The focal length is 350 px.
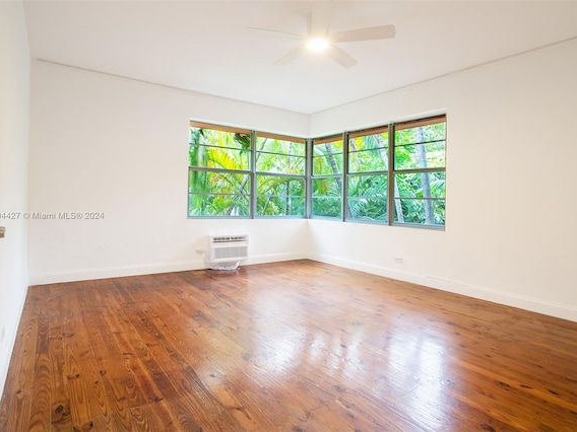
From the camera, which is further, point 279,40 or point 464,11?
point 279,40

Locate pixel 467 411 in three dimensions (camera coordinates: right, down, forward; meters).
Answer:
(0.97, 1.06, 1.87)

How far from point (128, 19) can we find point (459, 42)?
3.19m

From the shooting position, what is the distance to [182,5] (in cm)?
299

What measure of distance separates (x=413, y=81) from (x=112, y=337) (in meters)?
4.52

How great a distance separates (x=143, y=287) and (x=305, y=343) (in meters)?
2.52

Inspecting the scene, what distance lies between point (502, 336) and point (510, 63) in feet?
9.51

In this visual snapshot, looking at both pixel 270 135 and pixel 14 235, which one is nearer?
pixel 14 235

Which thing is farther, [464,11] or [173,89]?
[173,89]

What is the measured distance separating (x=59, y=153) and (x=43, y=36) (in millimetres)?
1381

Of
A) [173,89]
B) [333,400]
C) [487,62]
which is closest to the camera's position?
[333,400]

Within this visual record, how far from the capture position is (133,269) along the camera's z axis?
499cm

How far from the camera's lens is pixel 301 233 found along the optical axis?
21.9 ft

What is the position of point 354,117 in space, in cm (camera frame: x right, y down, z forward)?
(108, -162, 568)

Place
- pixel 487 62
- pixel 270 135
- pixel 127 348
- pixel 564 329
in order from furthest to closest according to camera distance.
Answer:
pixel 270 135
pixel 487 62
pixel 564 329
pixel 127 348

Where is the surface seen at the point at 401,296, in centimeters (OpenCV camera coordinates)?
(135, 96, 412)

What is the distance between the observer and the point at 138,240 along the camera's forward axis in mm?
5027

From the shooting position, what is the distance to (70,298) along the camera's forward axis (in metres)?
3.84

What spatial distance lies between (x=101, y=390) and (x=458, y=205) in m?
4.06

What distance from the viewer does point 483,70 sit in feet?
13.2

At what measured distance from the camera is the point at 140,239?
5.04 metres

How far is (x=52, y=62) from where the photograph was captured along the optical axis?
4.38m

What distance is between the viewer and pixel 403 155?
16.6 ft
